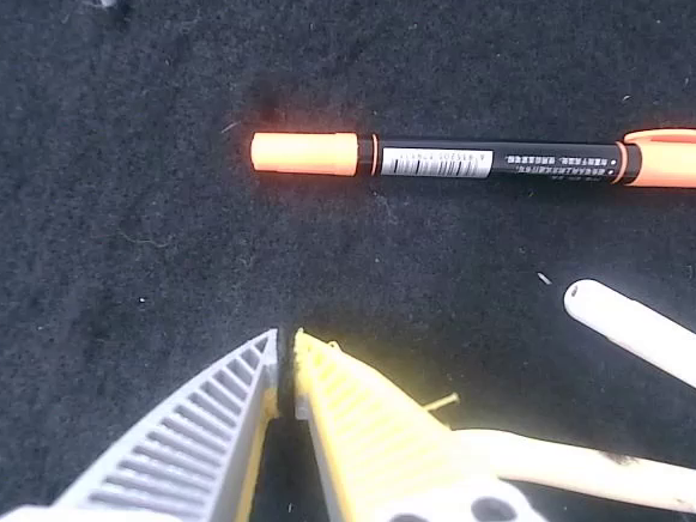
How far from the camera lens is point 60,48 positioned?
153mm

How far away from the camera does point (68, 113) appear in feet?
0.499

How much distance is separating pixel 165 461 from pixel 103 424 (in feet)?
0.228

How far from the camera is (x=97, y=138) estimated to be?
15.2 centimetres

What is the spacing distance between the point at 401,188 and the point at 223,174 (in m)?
0.051

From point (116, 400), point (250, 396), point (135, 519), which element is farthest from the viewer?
point (116, 400)

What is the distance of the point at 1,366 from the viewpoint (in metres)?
0.146

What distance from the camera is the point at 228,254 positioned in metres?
0.152

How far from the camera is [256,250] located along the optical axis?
15.2 cm

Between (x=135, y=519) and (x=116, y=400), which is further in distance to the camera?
(x=116, y=400)

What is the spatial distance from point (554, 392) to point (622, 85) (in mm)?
92

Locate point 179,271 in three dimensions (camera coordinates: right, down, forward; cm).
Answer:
(-4.7, 0.3, 15.1)

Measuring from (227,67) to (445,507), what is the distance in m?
0.129

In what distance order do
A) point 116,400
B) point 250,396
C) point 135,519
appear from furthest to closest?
point 116,400 > point 250,396 > point 135,519

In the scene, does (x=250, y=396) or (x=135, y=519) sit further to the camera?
(x=250, y=396)

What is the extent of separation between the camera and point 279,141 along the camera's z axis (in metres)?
0.149

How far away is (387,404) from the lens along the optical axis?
10.4 cm

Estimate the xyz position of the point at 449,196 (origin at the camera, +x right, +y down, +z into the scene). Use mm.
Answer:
(29, -18, 155)

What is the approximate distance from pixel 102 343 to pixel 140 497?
0.079m

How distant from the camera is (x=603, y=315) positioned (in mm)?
148

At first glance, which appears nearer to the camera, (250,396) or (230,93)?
(250,396)

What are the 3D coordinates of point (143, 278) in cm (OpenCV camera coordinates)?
(-5.7, 0.5, 15.0)

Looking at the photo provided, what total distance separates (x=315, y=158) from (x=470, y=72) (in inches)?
2.10
